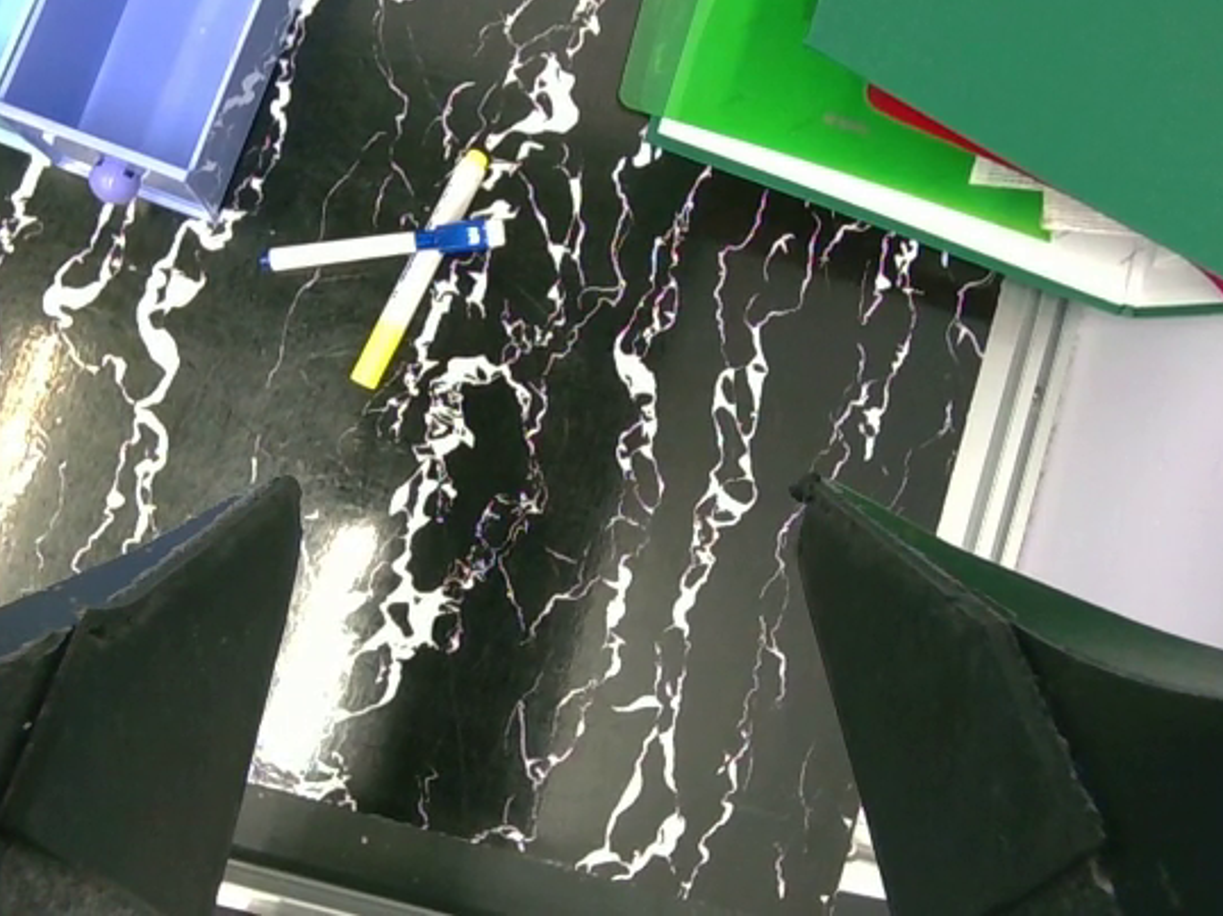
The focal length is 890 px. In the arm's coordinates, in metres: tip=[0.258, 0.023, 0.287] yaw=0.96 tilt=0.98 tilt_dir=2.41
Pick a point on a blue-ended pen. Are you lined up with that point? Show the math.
Blue-ended pen: pixel (469, 235)
Going straight down, the gripper lands at: (450, 479)
Offset right in the picture ~ 0.007 m
Offset up in the picture ~ 0.109 m
Picture right, in the arm's axes = (cos(yaw), sin(yaw)) = (cos(0.96), sin(0.96)) = (0.574, 0.819)
Picture up, in the arm's axes = (-sin(yaw), cos(yaw)) = (-0.819, 0.574)
Move = offset right * picture right + offset up * picture up = 0.007 * (0.574, 0.819) + 0.109 * (-0.819, 0.574) = (-0.085, 0.068) m
Goal = tip + move = (0.258, 0.023) + (-0.085, 0.068) = (0.173, 0.091) m
Length of the move = sqrt((-0.085)**2 + 0.068**2) = 0.109 m
Lined up (within 0.02 m)? 0.109 >= 0.02, so no
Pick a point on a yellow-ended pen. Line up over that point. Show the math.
Yellow-ended pen: pixel (389, 330)
Going straight down, the gripper lands at: (450, 479)
Offset right in the picture ~ -0.028 m
Offset up in the picture ~ 0.068 m
Picture right, in the arm's axes = (cos(yaw), sin(yaw)) = (cos(0.96), sin(0.96)) = (0.574, 0.819)
Picture up, in the arm's axes = (-sin(yaw), cos(yaw)) = (-0.819, 0.574)
Move = offset right * picture right + offset up * picture up = -0.028 * (0.574, 0.819) + 0.068 * (-0.819, 0.574) = (-0.072, 0.016) m
Goal = tip + move = (0.258, 0.023) + (-0.072, 0.016) = (0.186, 0.039) m
Length of the move = sqrt((-0.072)**2 + 0.016**2) = 0.074 m
Lined up to begin with (within 0.02 m)? 0.074 >= 0.02, so no
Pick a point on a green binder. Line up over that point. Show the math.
Green binder: pixel (728, 76)
Going straight down, the gripper lands at: (450, 479)
Offset right in the picture ~ 0.140 m
Offset up in the picture ~ 0.201 m
Picture right, in the arm's axes = (cos(yaw), sin(yaw)) = (cos(0.96), sin(0.96)) = (0.574, 0.819)
Picture up, in the arm's axes = (-sin(yaw), cos(yaw)) = (-0.819, 0.574)
Move = offset right * picture right + offset up * picture up = 0.140 * (0.574, 0.819) + 0.201 * (-0.819, 0.574) = (-0.084, 0.230) m
Goal = tip + move = (0.258, 0.023) + (-0.084, 0.230) = (0.174, 0.253) m
Length of the move = sqrt((-0.084)**2 + 0.230**2) = 0.245 m
Lined up to begin with (within 0.02 m)? 0.245 >= 0.02, so no
